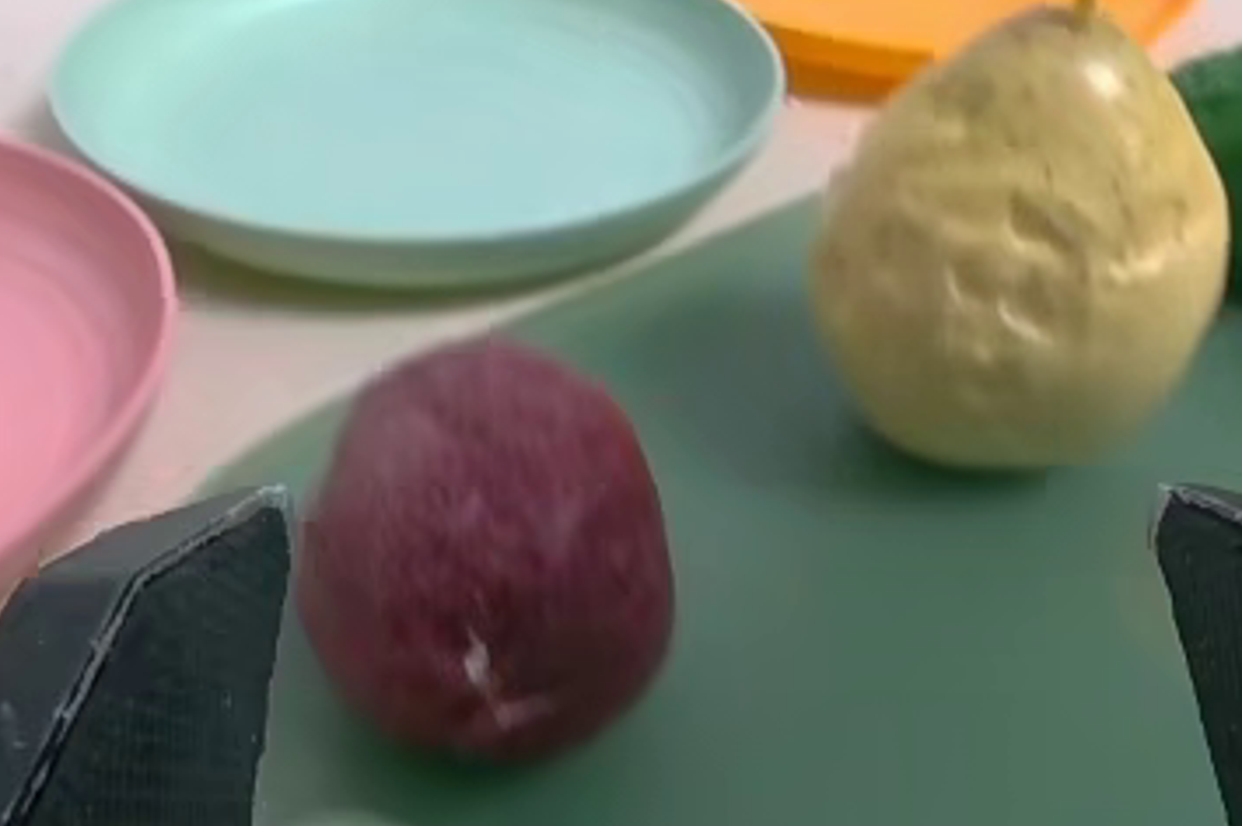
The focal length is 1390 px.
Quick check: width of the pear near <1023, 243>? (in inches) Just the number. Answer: 2.9
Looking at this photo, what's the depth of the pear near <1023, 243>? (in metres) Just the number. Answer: 0.229
